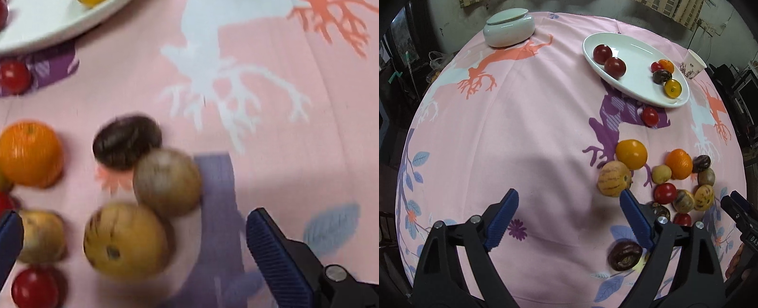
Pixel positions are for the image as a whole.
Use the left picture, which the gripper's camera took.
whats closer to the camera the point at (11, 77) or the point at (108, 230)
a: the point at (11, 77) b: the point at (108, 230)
b
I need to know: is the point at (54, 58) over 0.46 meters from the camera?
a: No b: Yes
a
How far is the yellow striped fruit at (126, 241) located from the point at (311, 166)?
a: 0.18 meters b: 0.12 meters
b
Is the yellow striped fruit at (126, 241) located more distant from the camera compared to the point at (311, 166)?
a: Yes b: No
b
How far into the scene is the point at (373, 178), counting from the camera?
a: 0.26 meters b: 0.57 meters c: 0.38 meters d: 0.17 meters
d
